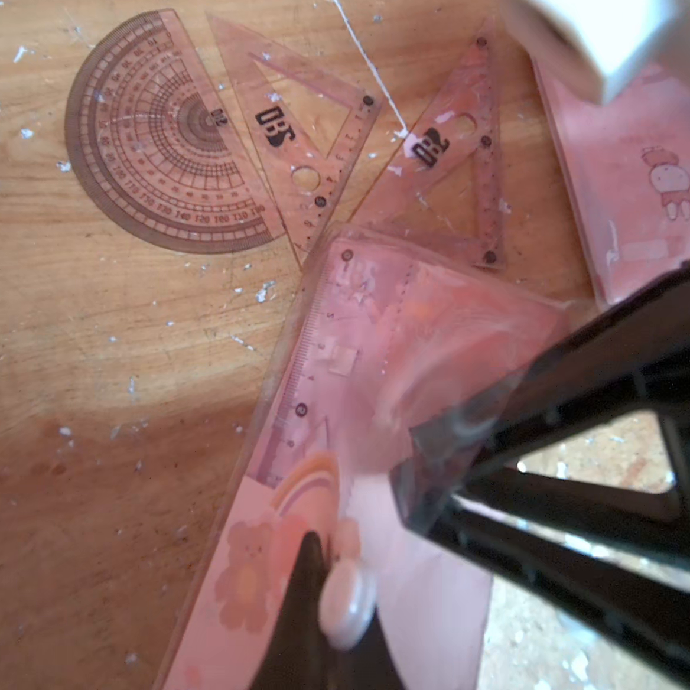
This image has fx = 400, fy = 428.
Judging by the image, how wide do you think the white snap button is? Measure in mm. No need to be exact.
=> Around 10mm, I'd say.
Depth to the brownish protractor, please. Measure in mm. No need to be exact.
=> Close to 145mm.
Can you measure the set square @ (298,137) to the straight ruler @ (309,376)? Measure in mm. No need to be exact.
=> That's roughly 87mm.
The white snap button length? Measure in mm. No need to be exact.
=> Estimated 17mm.
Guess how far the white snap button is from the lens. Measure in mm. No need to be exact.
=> It's 71mm away.
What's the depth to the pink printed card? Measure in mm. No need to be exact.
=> 168mm or so.
